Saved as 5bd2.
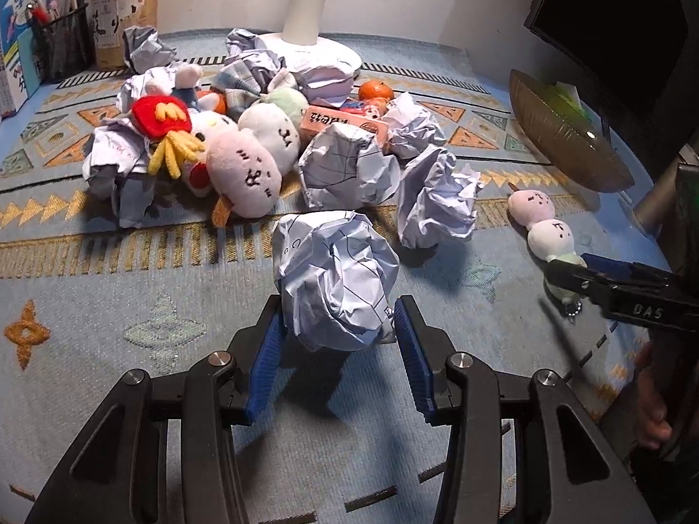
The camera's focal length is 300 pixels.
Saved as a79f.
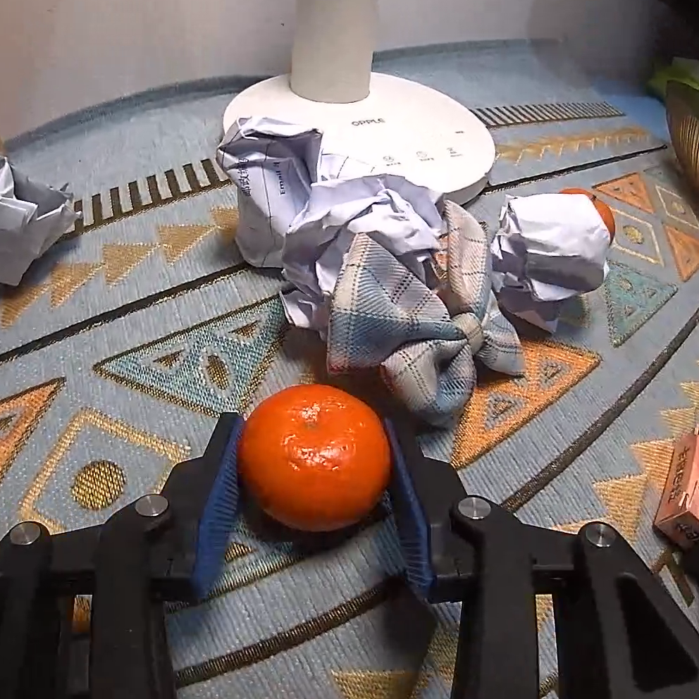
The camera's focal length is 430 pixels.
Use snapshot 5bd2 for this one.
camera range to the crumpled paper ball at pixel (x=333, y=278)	0.105 metres.
